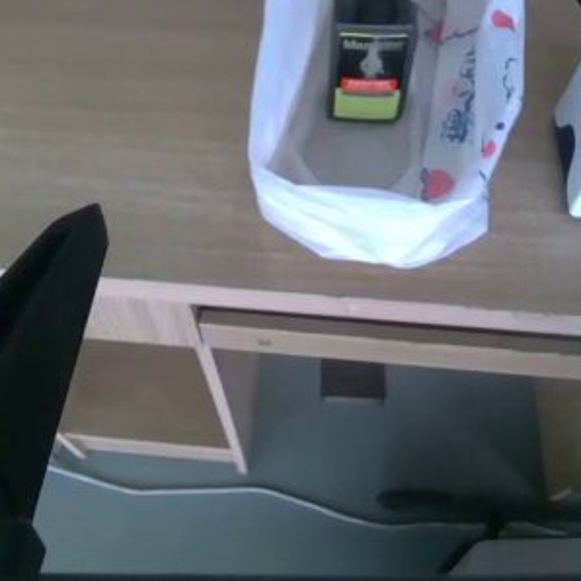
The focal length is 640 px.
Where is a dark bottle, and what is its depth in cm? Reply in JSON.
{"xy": [375, 14], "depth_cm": 43.8}
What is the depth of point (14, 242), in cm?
45.6
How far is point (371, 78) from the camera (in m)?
0.480
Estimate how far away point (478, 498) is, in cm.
102.2
